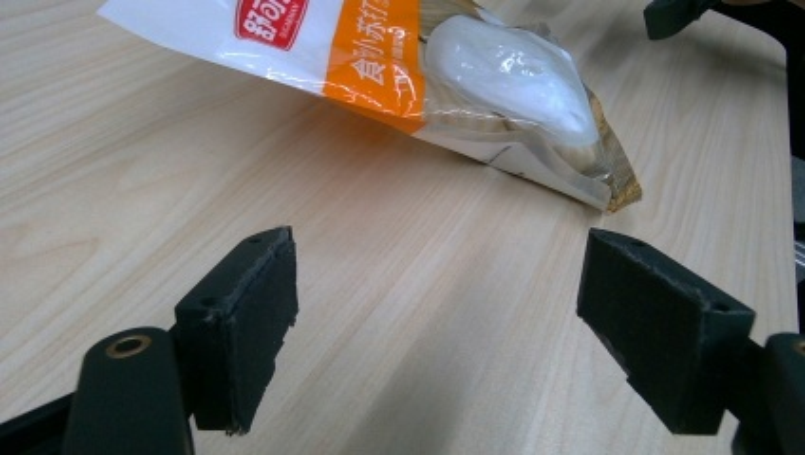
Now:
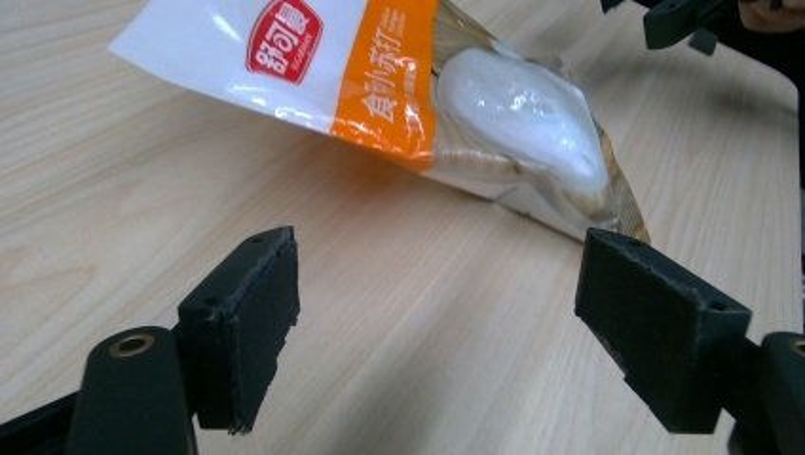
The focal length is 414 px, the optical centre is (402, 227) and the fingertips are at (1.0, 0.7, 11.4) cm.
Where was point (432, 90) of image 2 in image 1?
[420, 56]
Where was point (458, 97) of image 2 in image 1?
[446, 61]
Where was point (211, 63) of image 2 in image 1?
[201, 28]
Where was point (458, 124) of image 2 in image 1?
[447, 86]
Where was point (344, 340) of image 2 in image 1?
[346, 299]
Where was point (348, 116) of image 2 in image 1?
[338, 80]
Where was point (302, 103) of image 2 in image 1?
[292, 68]
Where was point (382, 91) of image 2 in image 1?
[371, 57]
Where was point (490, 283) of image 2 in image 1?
[487, 241]
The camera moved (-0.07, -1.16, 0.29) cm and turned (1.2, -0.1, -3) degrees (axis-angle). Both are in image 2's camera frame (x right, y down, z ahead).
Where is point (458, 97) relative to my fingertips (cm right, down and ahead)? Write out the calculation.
In image 1: (446, 61)
Lens distortion: small, but there's too little parallax to triangulate reliably
Depth ≈ 17.5 cm
Right of the camera = (x − centre x) × depth / focal length = (458 − 402) × 17.5 / 414 = 2.4 cm
Down from the camera = (y − centre y) × depth / focal length = (97 − 227) × 17.5 / 414 = -5.5 cm
From the fingertips = (right, down, depth) − fingertips = (2.4, -5.5, 17.5) − (1.0, 0.7, 11.4) = (1.4, -6.2, 6.1) cm
If I closed now, would that point be between the fingertips? no
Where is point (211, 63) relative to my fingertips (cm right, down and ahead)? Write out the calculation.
In image 1: (201, 28)
Lens distortion: small
Corrected for the turn = (201, 28) rotated by (-1.2, 0.1, 3) degrees = (214, 29)
Disparity in y = 29 − 63 = -34 px
Pixels from centre = 29 − 227 = -198 px
Depth = (focal length × move down − pixels from centre × move ahead) / disparity = (414 × (-1.16) − (-198) × 0.29) / (-34) = (-480.24 − (-57.42)) / (-34) = -422.82 / (-34) = 12.4 cm
Right of the camera = (x − centre x) × depth / focal length = (211 − 402) × 12.4 / 414 = -5.7 cm
Down from the camera = (y − centre y) × depth / focal length = (63 − 227) × 12.4 / 414 = -4.9 cm
From the fingertips = (right, down, depth) − fingertips = (-5.7, -4.9, 12.4) − (1.0, 0.7, 11.4) = (-6.7, -5.6, 1.0) cm
If I closed now, would that point be between the fingertips? no
